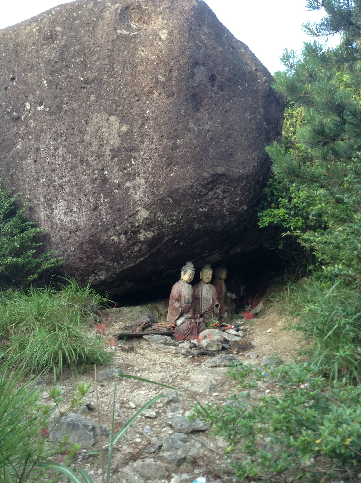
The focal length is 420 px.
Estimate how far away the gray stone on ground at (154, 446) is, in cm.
266.8
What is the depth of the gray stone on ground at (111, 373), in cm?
369.9
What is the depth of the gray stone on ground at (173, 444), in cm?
260.9
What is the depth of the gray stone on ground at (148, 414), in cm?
306.2
